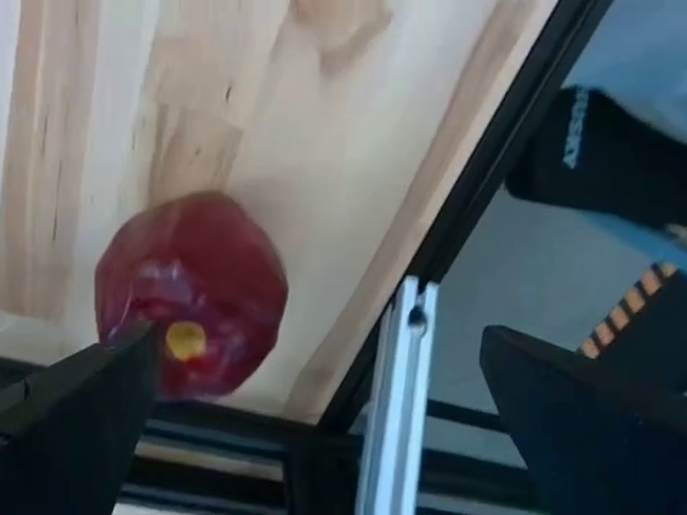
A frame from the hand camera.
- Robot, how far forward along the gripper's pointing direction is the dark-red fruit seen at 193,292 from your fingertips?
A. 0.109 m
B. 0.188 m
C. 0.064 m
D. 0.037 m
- D
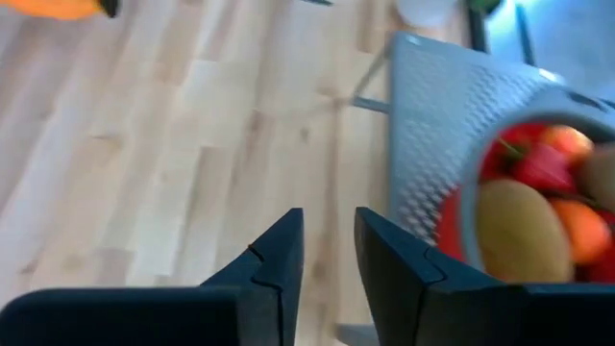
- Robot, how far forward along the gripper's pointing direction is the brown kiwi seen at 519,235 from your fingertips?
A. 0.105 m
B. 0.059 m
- B
